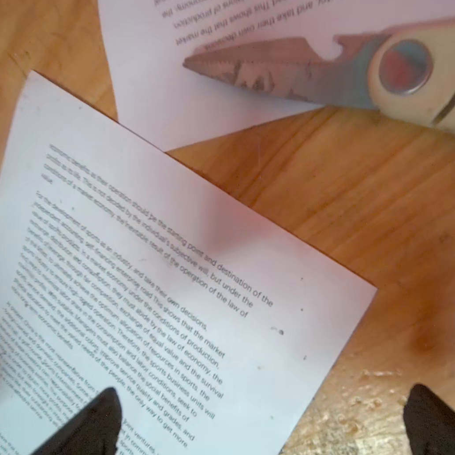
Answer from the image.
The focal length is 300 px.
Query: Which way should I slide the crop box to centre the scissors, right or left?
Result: Right.
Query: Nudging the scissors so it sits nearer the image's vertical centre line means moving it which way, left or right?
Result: Left.
